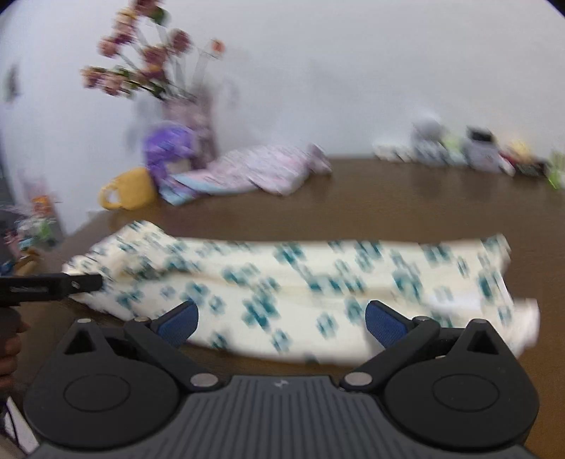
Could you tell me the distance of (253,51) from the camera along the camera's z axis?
1.986 feet

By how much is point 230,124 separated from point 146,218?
1.383 feet

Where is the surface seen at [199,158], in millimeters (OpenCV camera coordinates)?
(-243, -236, 715)

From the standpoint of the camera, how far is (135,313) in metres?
0.224

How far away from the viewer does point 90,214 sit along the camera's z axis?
1167mm

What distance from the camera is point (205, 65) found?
65.4 centimetres

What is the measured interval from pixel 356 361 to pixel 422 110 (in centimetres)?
67.5

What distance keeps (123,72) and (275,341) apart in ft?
2.577

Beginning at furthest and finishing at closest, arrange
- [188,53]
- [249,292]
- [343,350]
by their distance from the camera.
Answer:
[188,53] > [249,292] > [343,350]

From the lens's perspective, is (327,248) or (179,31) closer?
(327,248)

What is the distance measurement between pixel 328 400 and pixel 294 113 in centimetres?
74.0

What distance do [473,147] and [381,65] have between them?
0.319 m

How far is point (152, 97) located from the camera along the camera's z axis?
0.751 metres

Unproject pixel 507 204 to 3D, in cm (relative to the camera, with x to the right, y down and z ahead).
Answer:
(40.6, -6.4, 34.4)

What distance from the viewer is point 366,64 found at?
55.3 centimetres

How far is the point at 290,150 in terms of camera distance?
0.578 meters

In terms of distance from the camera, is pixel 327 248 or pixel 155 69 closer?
pixel 327 248

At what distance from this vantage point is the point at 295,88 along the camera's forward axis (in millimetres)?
640

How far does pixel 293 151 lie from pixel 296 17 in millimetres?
403

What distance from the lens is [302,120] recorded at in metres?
0.683

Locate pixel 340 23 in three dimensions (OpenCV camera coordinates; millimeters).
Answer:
(152, -568, 508)

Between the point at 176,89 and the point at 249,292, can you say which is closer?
the point at 249,292

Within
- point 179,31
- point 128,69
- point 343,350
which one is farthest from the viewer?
point 128,69
